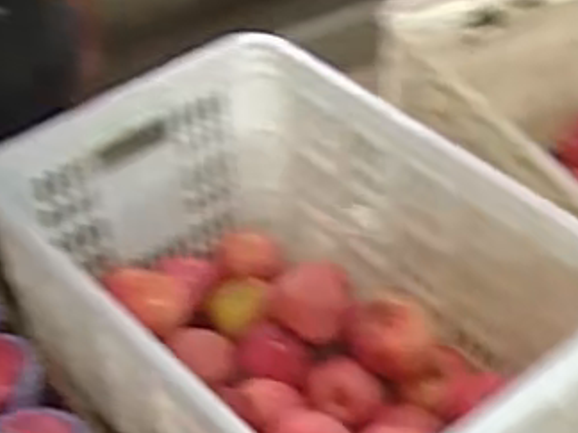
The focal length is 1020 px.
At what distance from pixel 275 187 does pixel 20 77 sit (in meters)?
0.32

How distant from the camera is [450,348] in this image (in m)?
1.05

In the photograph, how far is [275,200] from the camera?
3.935 feet

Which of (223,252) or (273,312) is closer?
(273,312)

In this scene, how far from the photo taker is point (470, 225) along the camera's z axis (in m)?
0.96

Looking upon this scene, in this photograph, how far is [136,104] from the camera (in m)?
1.04

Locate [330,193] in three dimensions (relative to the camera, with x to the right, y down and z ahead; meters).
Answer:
(0.046, -0.025, 1.133)

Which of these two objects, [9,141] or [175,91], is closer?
[9,141]

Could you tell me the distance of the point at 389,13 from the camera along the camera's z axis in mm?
1147

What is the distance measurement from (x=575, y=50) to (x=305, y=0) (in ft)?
4.02

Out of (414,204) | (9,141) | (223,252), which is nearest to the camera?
(9,141)

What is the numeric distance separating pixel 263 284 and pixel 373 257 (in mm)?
127

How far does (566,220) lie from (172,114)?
1.395 feet

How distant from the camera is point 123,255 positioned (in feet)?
3.63

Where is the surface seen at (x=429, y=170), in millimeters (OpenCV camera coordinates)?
(133, -43, 978)

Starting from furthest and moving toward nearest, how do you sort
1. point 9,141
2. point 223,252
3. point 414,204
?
point 223,252
point 414,204
point 9,141

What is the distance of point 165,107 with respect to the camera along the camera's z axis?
107.0 centimetres

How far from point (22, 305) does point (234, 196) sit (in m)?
0.31

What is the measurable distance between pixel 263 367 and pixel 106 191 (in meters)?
0.24

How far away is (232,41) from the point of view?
3.569 ft

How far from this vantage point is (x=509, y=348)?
100.1 centimetres

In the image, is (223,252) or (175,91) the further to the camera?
(223,252)

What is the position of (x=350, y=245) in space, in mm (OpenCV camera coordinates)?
(70, 33, 1163)
